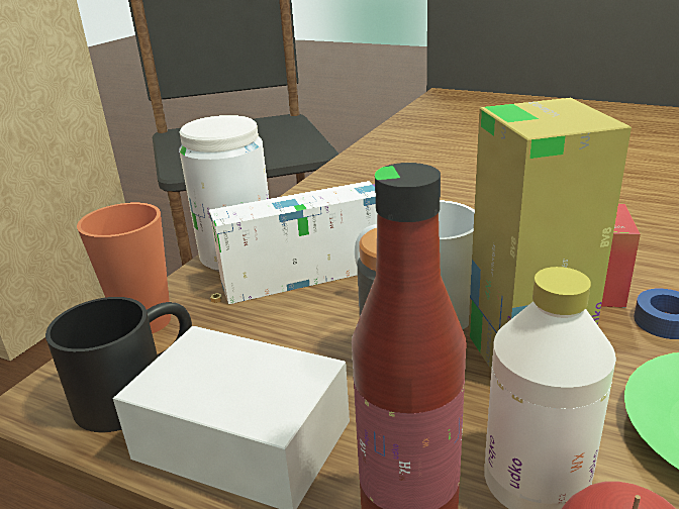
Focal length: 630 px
Q: how far between the mug at column 108, row 362 and the box at column 290, row 240
A: Somewhere around 21.8 cm.
Q: In this picture, how far from the camera is the box at column 290, row 240?
A: I'd say 61.9 cm.
Q: What's the distance between the spot at pixel column 666, row 430 and the spot at pixel column 6, row 221?
A: I get 157.0 cm.
Q: How far off is the mug at column 108, row 362 from whoever took this picture?
A: That's 45.6 cm.
Q: The spot at pixel column 455, row 506 — depth?
A: The camera is 37.0 cm from the spot at pixel column 455, row 506.
Q: distance the spot at pixel column 481, row 470 and the spot at pixel column 129, row 365
A: Approximately 26.0 cm.
